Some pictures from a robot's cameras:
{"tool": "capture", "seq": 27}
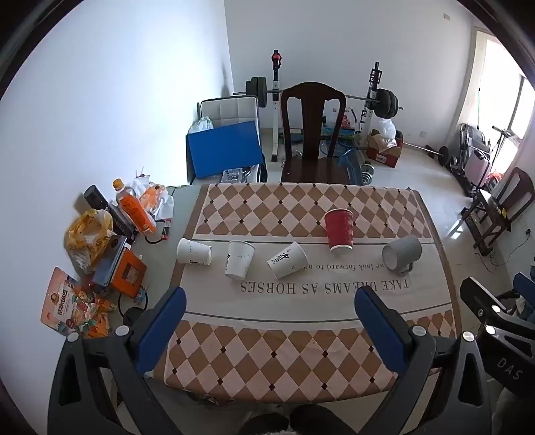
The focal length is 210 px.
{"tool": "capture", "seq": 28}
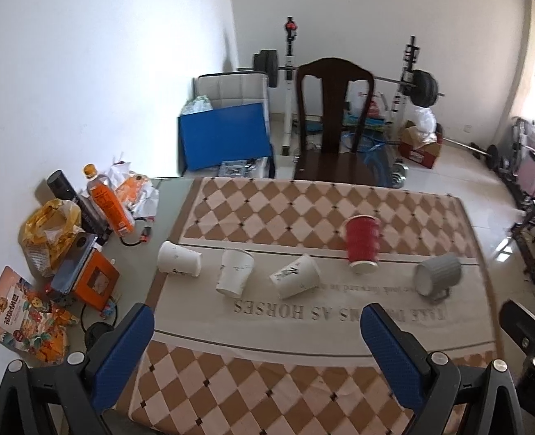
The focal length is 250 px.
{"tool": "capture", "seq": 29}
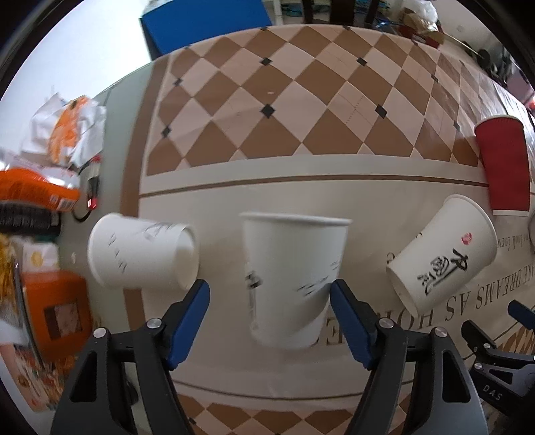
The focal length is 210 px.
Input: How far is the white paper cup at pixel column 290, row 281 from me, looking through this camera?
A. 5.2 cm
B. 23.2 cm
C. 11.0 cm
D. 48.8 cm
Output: C
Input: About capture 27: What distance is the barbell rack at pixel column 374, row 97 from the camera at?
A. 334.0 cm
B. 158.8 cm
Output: B
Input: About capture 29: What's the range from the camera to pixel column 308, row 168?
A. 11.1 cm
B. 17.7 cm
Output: B
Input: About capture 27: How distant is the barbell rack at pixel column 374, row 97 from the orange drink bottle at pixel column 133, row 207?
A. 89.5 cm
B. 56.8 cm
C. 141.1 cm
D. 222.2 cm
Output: D
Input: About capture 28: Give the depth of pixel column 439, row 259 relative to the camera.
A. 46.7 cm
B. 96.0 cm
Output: A
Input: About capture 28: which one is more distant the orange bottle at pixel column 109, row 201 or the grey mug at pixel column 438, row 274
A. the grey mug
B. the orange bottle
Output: B
